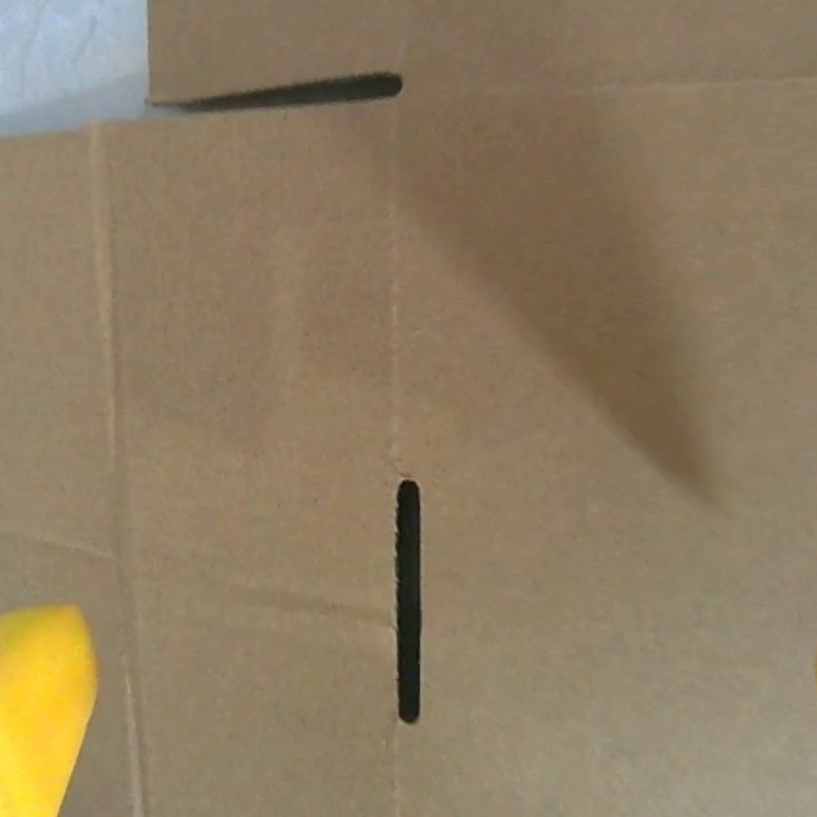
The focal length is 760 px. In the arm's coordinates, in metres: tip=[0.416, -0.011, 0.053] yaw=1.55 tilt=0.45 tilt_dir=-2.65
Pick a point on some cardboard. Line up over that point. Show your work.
Cardboard: at (704, 351)
Spot straight below the gripper: (490, 572)
Offset right in the image: about 0.031 m
Offset up in the image: about 0.035 m
Image right, in the arm's axes = (cos(yaw), sin(yaw)) = (cos(1.55), sin(1.55)) = (0.021, 1.000)
Image up, in the arm's axes = (-sin(yaw), cos(yaw)) = (-1.000, 0.021)
Move = offset right * image right + offset up * image up = 0.031 * (0.021, 1.000) + 0.035 * (-1.000, 0.021) = (-0.034, 0.032) m
Target = tip + move = (0.416, -0.011) + (-0.034, 0.032) = (0.382, 0.021) m
Distance to move = sqrt((-0.034)^2 + 0.032^2) = 0.047 m
Lined up to begin with (within 0.02 m)? 0.047 >= 0.02, so no
